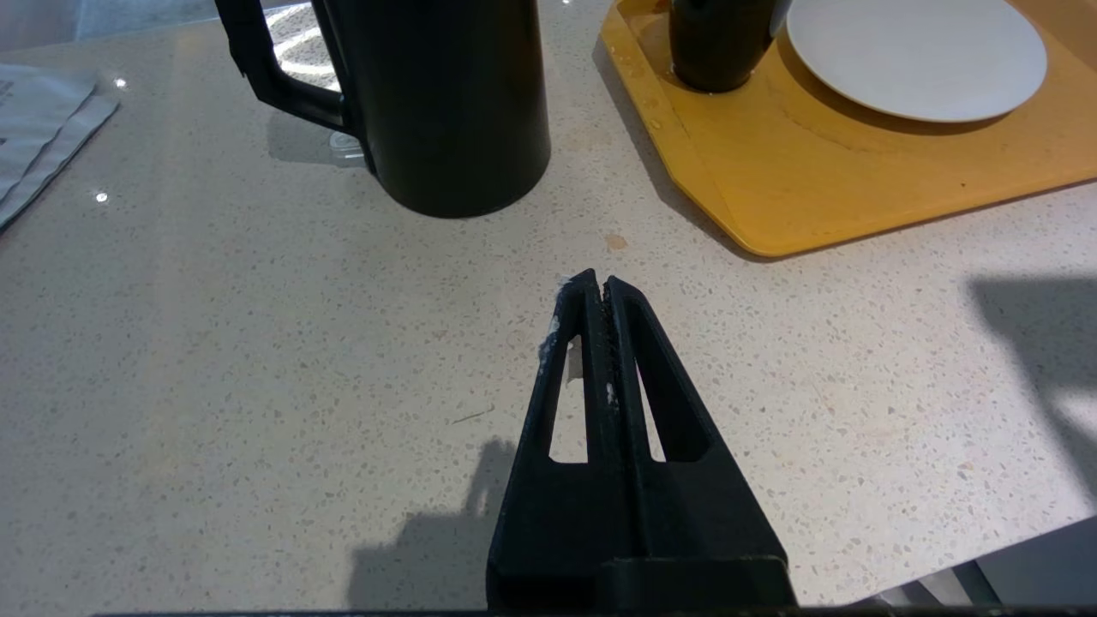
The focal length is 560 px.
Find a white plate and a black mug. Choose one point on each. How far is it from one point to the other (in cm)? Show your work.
White plate: at (938, 61), depth ≈ 46.0 cm
Black mug: at (435, 58), depth ≈ 29.3 cm
Difference in the image plane ≈ 39.0 cm
Depth difference = 46.0 - 29.3 = 16.7 cm
Straight-line distance = √(difference in the image plane² + depth difference²) = √(39.0² + 16.7²) = 42.4 cm
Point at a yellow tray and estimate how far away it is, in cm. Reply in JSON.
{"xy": [812, 172], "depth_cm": 41.4}
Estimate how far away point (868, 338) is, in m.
0.348
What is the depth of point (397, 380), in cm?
33.6
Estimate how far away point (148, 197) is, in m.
0.408
